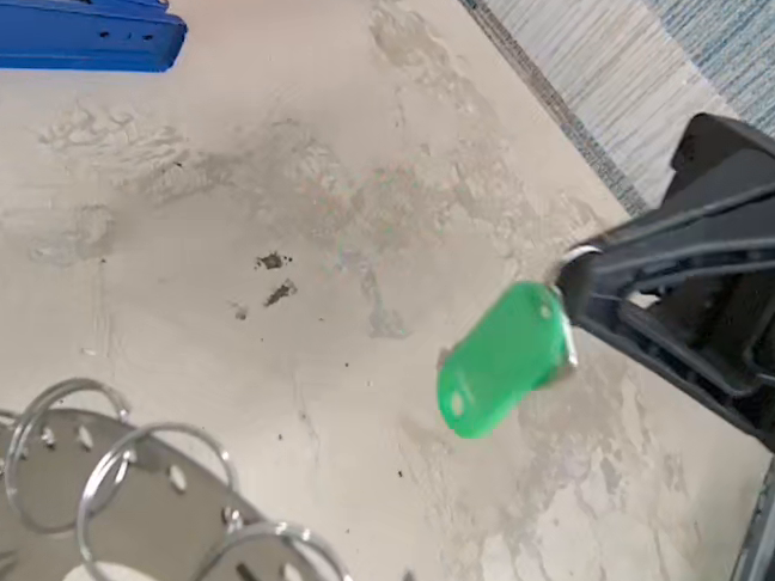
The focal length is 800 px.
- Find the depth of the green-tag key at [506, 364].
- 20.1 cm
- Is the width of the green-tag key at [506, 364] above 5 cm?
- Nope
